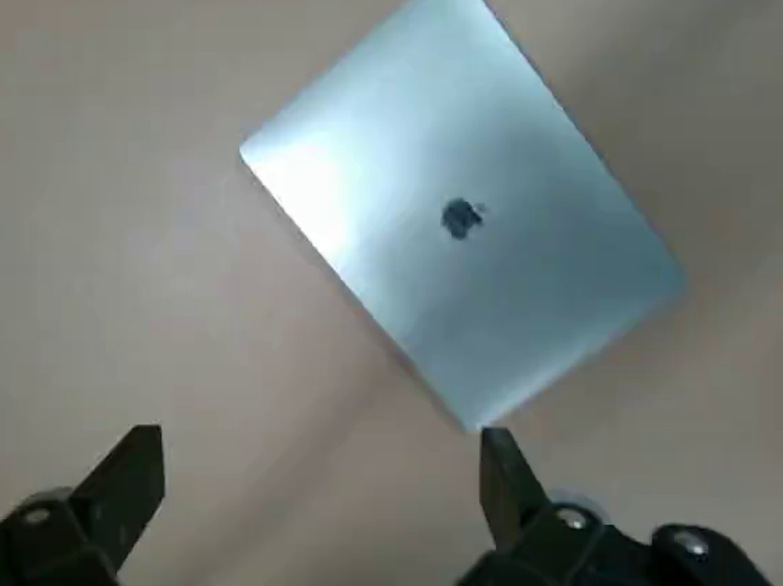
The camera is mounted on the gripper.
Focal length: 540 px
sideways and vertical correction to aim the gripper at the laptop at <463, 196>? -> Relative to where the gripper currently aims, the laptop at <463, 196> lies 3.5 inches right and 2.6 inches up.
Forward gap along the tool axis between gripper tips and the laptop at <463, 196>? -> For the fingertips to be even with the laptop at <463, 196>, the arm must advance 10.9 inches.
